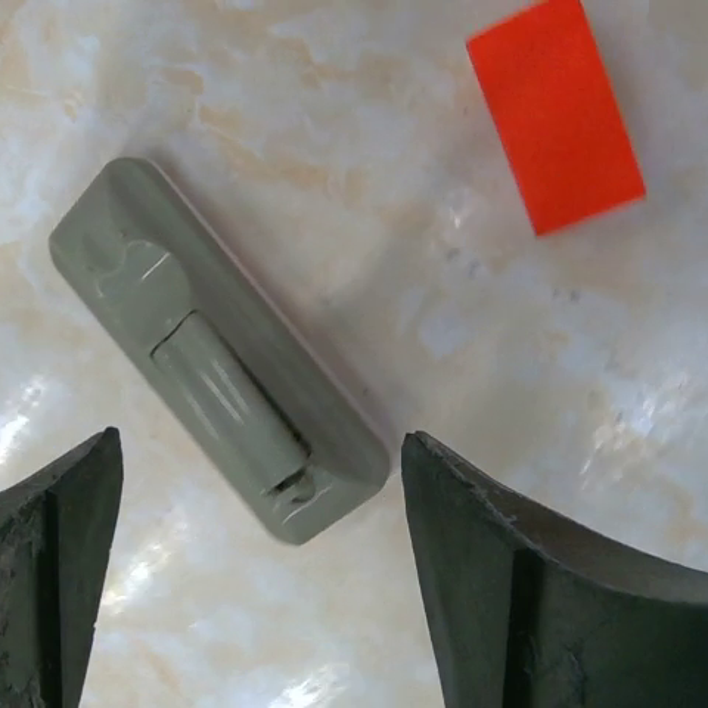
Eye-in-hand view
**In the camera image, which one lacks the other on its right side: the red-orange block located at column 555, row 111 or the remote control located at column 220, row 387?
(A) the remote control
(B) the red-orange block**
(B)

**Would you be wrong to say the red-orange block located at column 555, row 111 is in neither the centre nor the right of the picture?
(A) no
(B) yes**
(B)

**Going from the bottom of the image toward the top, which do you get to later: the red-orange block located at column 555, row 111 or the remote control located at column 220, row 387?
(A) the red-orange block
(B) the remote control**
(A)

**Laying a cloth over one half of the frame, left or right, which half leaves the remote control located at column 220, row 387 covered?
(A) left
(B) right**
(A)

